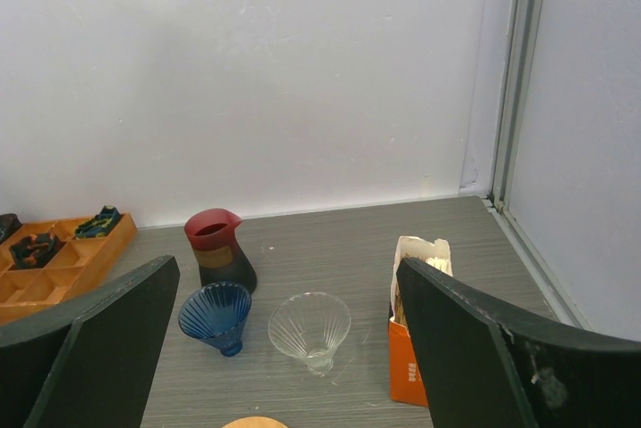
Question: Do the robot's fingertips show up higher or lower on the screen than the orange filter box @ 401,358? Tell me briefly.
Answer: In the picture, the robot's fingertips appear higher than the orange filter box @ 401,358.

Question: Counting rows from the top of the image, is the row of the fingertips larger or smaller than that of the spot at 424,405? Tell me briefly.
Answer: The row number is smaller for the fingertips.

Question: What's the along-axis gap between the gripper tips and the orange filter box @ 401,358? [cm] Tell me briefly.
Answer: The orange filter box @ 401,358 is 5.4 cm ahead.

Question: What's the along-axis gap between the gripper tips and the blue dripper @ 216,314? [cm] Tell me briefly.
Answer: The blue dripper @ 216,314 is 15.2 cm ahead.

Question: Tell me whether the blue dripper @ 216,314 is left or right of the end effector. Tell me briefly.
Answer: Left.

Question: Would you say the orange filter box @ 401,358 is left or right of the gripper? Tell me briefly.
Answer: Looks like right.

